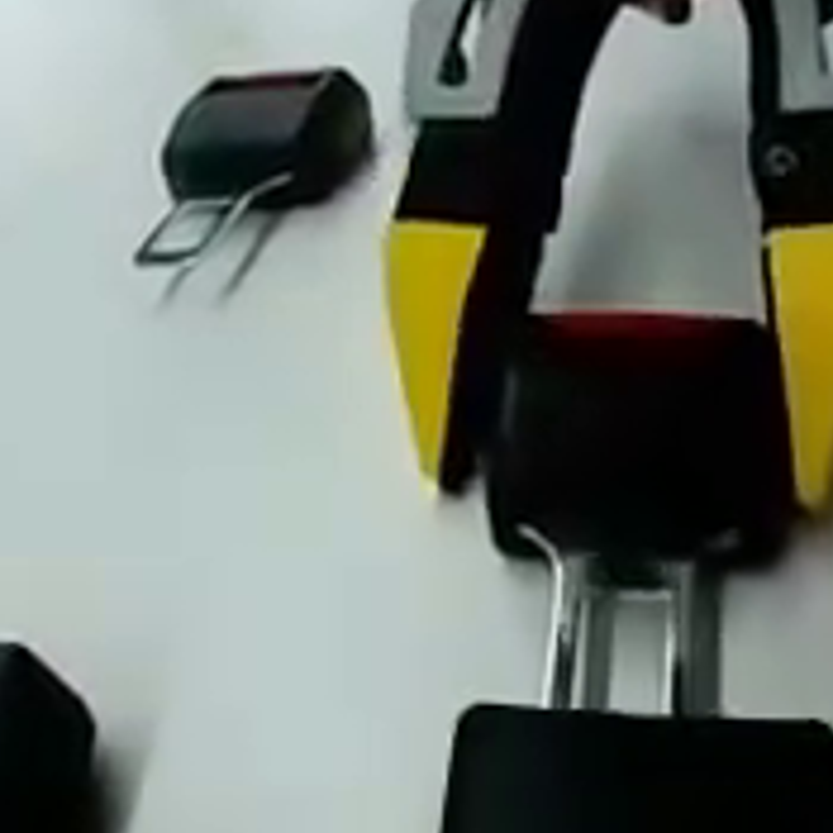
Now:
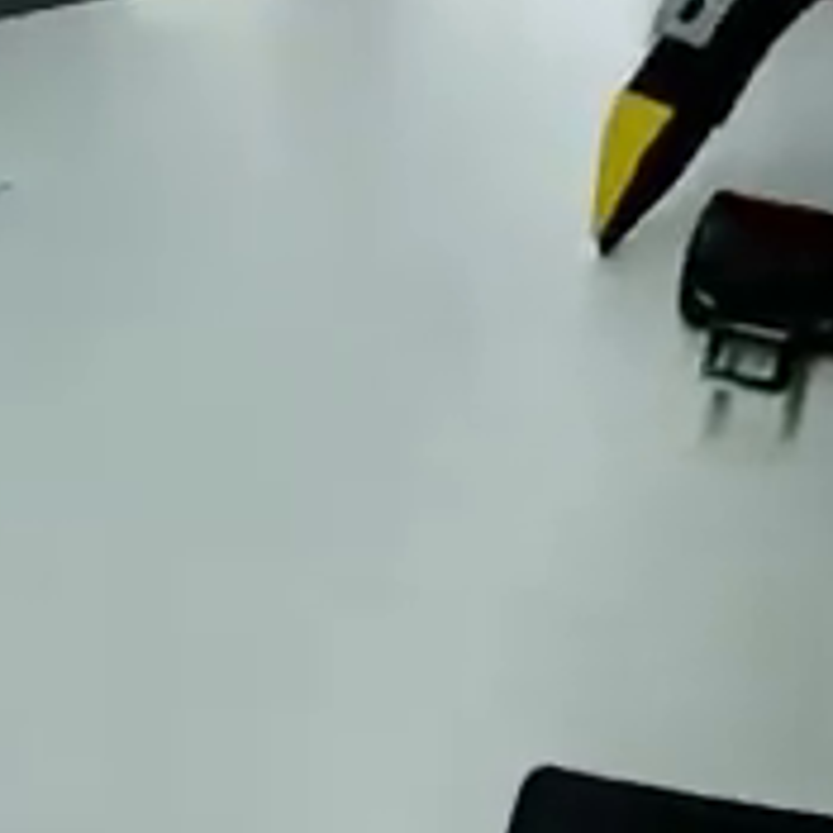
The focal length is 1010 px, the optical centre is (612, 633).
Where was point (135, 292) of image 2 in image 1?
out of view
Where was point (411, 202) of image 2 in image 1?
[23, 145]
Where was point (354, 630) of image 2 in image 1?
out of view
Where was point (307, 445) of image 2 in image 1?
out of view
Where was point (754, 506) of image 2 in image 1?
[179, 371]
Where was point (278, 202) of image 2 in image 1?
out of view
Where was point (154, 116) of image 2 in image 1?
out of view
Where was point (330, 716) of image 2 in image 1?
out of view
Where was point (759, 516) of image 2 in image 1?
[180, 379]
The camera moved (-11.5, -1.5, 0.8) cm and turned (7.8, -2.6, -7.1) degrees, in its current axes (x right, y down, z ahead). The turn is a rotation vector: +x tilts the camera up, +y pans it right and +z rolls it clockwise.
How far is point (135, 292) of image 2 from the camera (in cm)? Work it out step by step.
Same point in image 1: out of view, so can't triangulate
Depth by eye ≈ 28.4 cm
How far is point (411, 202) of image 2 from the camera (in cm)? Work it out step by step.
Same point in image 1: (23, 145)
Lens distortion: too large to triangulate
Depth by eye ≈ 32.3 cm
